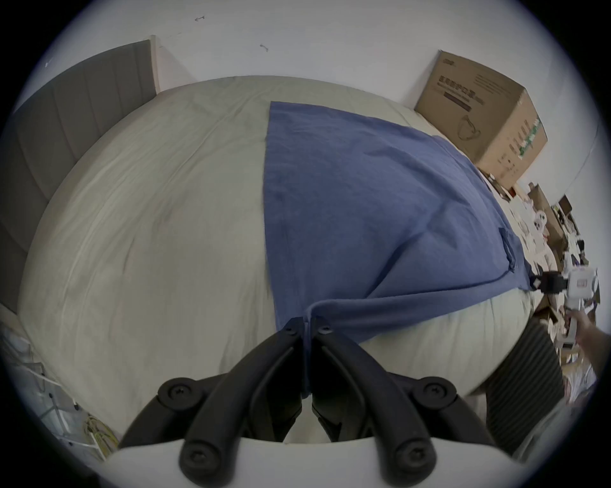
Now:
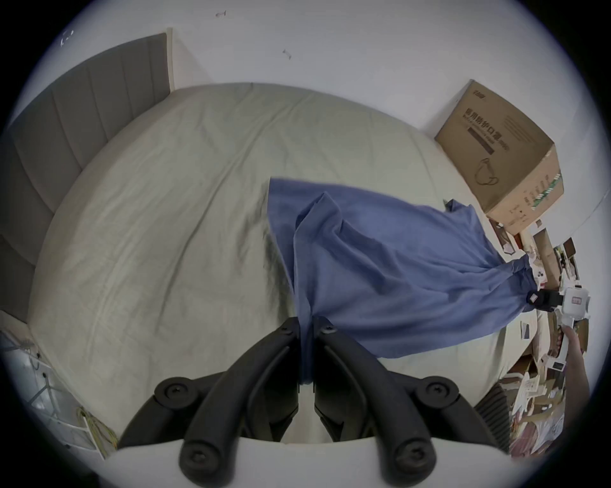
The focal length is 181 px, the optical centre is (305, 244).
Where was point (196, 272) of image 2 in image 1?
[189, 186]
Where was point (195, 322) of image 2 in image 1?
[183, 229]
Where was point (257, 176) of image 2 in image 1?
[249, 122]
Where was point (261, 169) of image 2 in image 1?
[252, 118]
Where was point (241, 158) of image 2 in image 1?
[233, 114]
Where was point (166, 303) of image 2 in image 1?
[153, 218]
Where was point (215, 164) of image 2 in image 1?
[208, 120]
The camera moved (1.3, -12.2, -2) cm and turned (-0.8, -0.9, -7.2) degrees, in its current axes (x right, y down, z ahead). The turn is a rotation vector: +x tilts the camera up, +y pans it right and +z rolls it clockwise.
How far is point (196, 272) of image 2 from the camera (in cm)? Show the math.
Match in image 1: (189, 186)
Lens distortion: too large to triangulate
Depth by eye ≈ 19.8 cm
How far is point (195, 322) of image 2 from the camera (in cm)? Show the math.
Match in image 1: (183, 229)
Lens distortion: too large to triangulate
Depth by eye ≈ 17.1 cm
